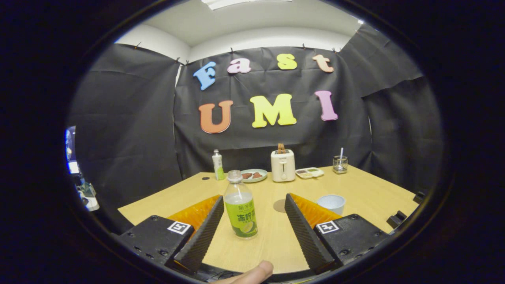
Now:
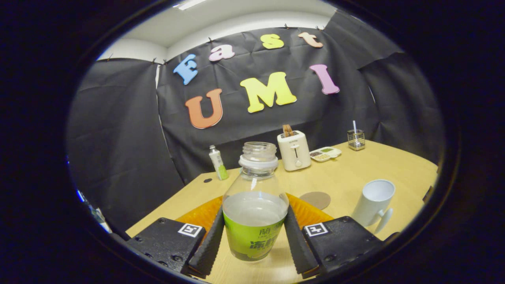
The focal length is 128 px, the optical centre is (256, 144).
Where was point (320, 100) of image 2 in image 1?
[318, 125]
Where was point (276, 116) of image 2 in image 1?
[275, 134]
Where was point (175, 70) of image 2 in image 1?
[195, 74]
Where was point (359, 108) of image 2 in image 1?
[354, 136]
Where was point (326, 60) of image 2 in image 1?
[332, 87]
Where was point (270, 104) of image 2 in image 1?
[272, 122]
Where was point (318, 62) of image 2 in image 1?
[325, 88]
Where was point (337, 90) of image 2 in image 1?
[335, 117]
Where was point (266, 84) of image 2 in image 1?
[272, 104]
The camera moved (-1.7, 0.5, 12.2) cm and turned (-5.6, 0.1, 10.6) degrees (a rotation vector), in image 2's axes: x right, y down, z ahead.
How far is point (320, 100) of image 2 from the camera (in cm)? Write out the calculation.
Match in image 1: (318, 125)
Lens distortion: too large to triangulate
Depth ≈ 75.0 cm
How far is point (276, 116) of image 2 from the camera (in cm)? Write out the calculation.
Match in image 1: (275, 134)
Lens distortion: small
Corrected for the turn = (275, 134) rotated by (5.6, -0.1, -10.6) degrees = (272, 118)
Disparity in x = 272 − 276 = -4 px, too small to triangulate
Depth ≈ 80.4 cm
